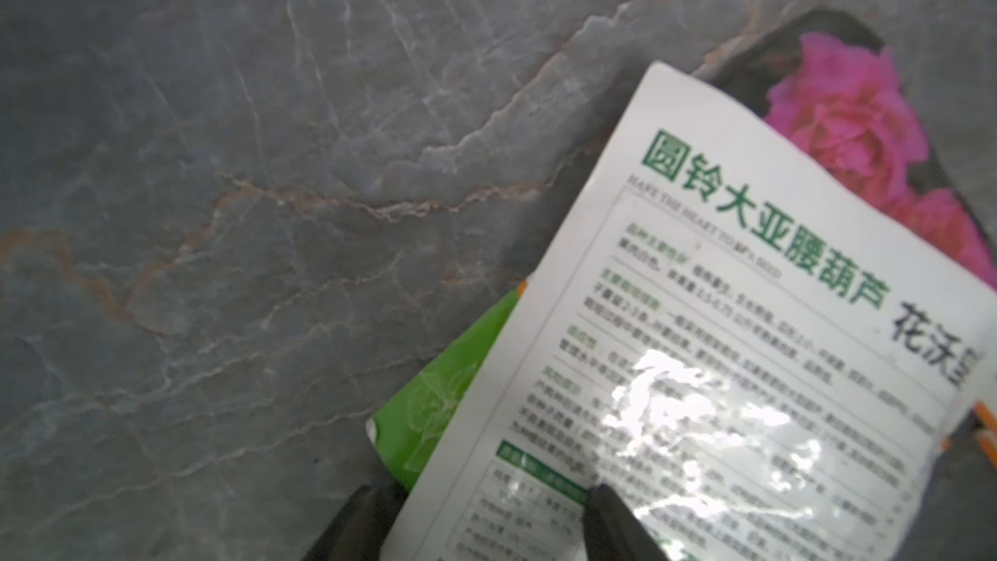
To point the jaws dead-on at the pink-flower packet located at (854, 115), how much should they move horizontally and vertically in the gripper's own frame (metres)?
right by 0.087 metres and up by 0.074 metres
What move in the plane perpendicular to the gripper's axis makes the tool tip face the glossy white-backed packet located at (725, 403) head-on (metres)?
right by 0.050 metres and up by 0.026 metres
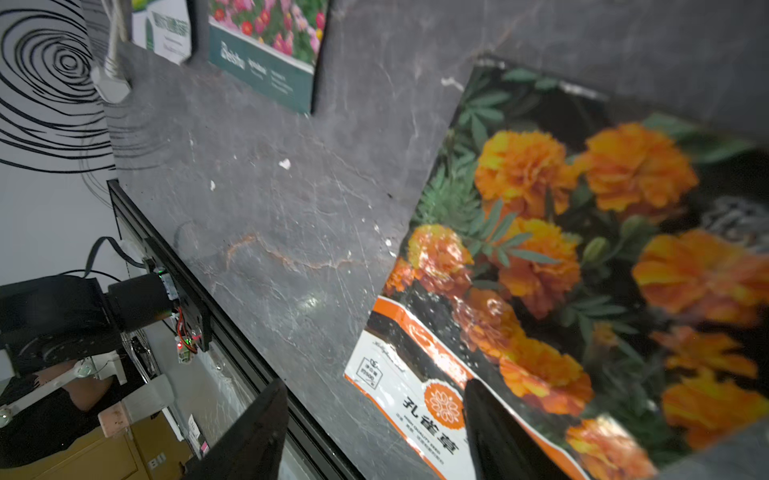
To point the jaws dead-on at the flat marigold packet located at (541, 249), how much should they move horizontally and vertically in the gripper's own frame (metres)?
right by 0.057 metres and up by 0.043 metres
